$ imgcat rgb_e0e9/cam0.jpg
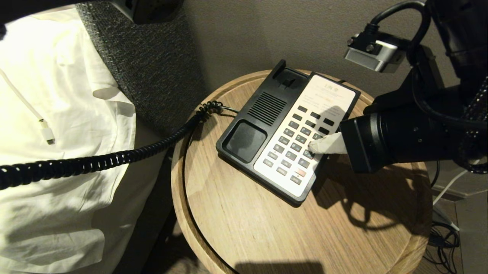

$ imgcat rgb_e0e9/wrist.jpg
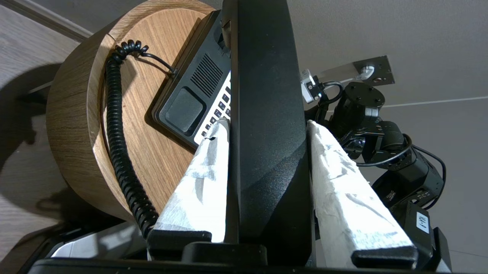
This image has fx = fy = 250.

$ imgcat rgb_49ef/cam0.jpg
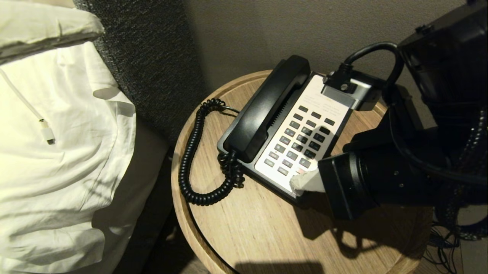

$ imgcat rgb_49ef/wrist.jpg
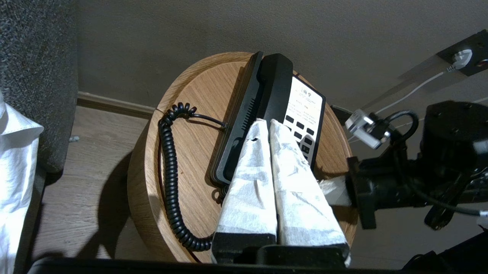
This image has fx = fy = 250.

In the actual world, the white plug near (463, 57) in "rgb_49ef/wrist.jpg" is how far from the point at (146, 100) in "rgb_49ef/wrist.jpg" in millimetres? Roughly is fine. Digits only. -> 848
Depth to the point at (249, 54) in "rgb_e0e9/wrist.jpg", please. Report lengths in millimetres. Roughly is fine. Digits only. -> 121
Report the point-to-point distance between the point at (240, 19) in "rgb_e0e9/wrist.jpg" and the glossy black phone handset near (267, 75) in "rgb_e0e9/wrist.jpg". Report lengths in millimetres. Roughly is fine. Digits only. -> 37
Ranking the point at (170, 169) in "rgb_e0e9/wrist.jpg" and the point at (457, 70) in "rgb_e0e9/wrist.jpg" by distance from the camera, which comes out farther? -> point at (457, 70) in "rgb_e0e9/wrist.jpg"
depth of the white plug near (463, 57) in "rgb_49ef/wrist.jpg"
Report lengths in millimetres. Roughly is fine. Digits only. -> 571
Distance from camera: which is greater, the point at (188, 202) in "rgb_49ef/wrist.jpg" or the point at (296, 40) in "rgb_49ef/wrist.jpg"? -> point at (296, 40) in "rgb_49ef/wrist.jpg"
